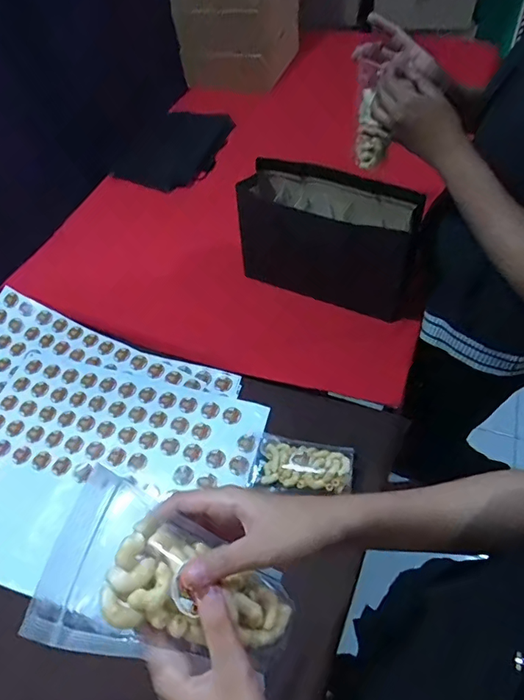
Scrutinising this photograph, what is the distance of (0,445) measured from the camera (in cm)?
78.2

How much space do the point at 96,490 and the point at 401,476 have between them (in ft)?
4.351

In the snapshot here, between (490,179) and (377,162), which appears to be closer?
(490,179)

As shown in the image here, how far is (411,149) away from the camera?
67.3cm

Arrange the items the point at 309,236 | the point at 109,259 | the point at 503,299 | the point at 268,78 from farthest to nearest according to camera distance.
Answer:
the point at 268,78, the point at 109,259, the point at 309,236, the point at 503,299

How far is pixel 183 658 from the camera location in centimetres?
29.6

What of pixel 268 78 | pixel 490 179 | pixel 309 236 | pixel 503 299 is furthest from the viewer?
pixel 268 78

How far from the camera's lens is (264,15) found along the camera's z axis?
1.226 metres

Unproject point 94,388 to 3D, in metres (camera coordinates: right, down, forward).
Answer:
(-0.295, 0.068, 0.838)

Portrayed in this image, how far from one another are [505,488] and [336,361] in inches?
26.75

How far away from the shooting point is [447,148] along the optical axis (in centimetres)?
63.2

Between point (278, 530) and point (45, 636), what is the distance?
148 millimetres

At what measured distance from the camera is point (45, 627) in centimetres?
26.1

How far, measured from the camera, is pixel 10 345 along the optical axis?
0.912m

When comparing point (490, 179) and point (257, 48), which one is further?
point (257, 48)

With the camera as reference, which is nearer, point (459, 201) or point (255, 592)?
point (255, 592)

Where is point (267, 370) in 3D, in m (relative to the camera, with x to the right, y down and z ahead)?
(0.015, 0.053, 1.210)

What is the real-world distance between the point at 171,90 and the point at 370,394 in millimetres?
1005

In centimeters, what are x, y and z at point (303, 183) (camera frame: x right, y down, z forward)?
(7.0, -28.4, 81.6)

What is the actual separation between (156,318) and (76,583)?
1.017 m

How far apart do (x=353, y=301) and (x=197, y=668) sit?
670mm

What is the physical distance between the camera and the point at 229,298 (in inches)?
44.33

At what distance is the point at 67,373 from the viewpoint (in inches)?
33.76
